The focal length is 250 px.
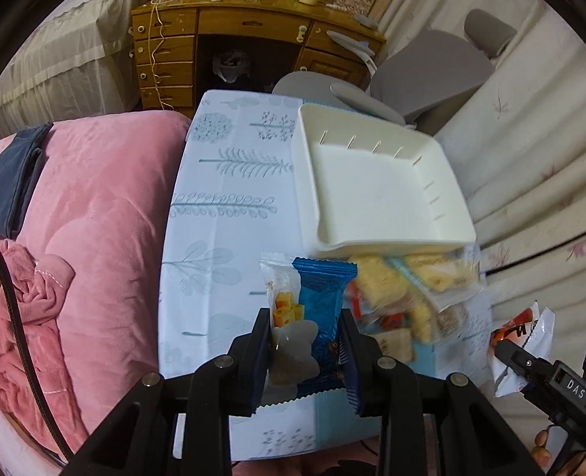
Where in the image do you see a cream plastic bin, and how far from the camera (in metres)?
[378,184], 0.452 metres

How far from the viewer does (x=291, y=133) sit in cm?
44.9

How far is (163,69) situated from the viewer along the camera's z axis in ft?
2.933

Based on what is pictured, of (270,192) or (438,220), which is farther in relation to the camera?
(438,220)

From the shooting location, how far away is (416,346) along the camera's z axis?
344 mm

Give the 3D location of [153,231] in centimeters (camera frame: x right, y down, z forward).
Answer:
(-31.1, -2.0, 48.4)

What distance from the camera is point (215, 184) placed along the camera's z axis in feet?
1.204

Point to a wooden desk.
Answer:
[249, 24]

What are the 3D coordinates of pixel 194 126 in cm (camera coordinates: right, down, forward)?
(-18.5, -21.1, 40.3)

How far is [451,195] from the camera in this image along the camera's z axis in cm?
41.5

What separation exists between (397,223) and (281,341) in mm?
392

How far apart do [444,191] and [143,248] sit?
2.107 feet

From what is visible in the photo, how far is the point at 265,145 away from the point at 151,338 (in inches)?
17.58

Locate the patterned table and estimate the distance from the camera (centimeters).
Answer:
(223, 208), 35.5 centimeters

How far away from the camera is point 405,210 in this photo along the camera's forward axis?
448 millimetres

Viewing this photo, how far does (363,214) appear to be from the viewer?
0.413 m

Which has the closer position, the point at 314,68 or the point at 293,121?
the point at 293,121

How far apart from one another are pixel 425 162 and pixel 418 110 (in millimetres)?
273

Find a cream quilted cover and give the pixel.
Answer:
(542,145)

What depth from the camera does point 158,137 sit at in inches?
20.54

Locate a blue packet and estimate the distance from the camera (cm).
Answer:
(323, 300), 10.6 cm

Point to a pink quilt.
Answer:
[88, 240]

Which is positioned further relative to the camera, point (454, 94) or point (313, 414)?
point (454, 94)
